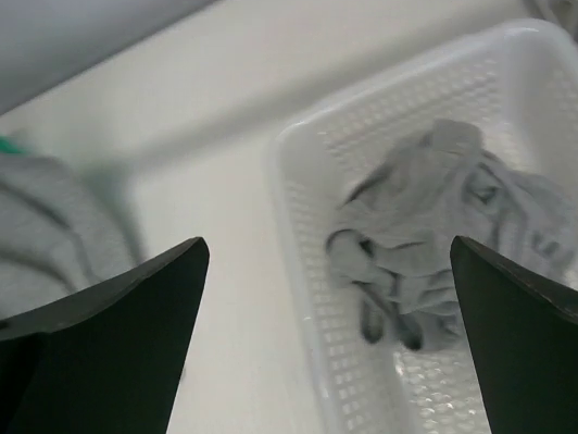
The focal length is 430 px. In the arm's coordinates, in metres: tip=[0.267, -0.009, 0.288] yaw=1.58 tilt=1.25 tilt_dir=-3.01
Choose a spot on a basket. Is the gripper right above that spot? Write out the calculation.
Basket: pixel (517, 78)
Where the gripper would land: (418, 304)
Error right in the image: about 0.099 m
Error up in the image: about 0.192 m
Image right, in the arm's axes = (cos(yaw), sin(yaw)) = (cos(1.58), sin(1.58)) = (-0.009, 1.000)
Image up, in the arm's axes = (-sin(yaw), cos(yaw)) = (-1.000, -0.009)
Move = error right * image right + error up * image up = 0.099 * (-0.009, 1.000) + 0.192 * (-1.000, -0.009) = (-0.193, 0.097) m
Target = tip + move = (0.267, -0.009) + (-0.193, 0.097) = (0.074, 0.088) m
Distance to move = sqrt((-0.193)^2 + 0.097^2) = 0.216 m
Lined up (within 0.02 m)? 0.216 >= 0.02, so no
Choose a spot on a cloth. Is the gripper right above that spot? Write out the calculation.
Cloth: pixel (440, 189)
Where the gripper would land: (418, 304)
Error right in the image: about 0.028 m
Error up in the image: about 0.076 m
Image right, in the arm's axes = (cos(yaw), sin(yaw)) = (cos(1.58), sin(1.58)) = (-0.009, 1.000)
Image up, in the arm's axes = (-sin(yaw), cos(yaw)) = (-1.000, -0.009)
Move = error right * image right + error up * image up = 0.028 * (-0.009, 1.000) + 0.076 * (-1.000, -0.009) = (-0.076, 0.027) m
Target = tip + move = (0.267, -0.009) + (-0.076, 0.027) = (0.191, 0.018) m
Distance to move = sqrt((-0.076)^2 + 0.027^2) = 0.081 m
Lined up (within 0.02 m)? 0.081 >= 0.02, so no
